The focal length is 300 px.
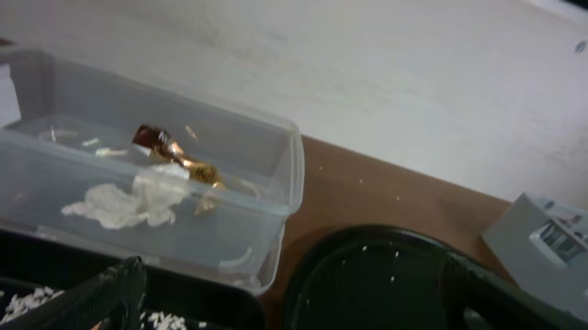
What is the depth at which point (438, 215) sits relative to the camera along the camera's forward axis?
0.54 meters

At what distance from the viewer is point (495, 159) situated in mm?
664

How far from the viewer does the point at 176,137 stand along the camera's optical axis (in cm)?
40.7

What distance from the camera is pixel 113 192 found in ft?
0.81

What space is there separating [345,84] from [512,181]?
0.46 m

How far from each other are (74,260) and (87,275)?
15 mm

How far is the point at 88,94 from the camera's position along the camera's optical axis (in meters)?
0.38

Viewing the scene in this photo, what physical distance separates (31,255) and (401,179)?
1.906 feet

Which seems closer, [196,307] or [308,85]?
[196,307]

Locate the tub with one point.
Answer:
(284, 173)

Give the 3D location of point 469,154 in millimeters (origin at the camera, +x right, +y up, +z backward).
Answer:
(389, 25, -659)

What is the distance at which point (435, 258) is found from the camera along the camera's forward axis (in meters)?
0.41

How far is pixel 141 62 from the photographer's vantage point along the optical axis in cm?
57.4

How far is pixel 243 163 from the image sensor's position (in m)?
0.42

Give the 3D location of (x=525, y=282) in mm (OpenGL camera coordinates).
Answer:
(339, -172, -432)

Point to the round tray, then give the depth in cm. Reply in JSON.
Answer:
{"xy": [377, 275], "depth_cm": 35.3}

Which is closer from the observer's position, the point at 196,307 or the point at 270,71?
the point at 196,307

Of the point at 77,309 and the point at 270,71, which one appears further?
the point at 270,71

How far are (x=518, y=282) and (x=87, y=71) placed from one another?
66.3 centimetres
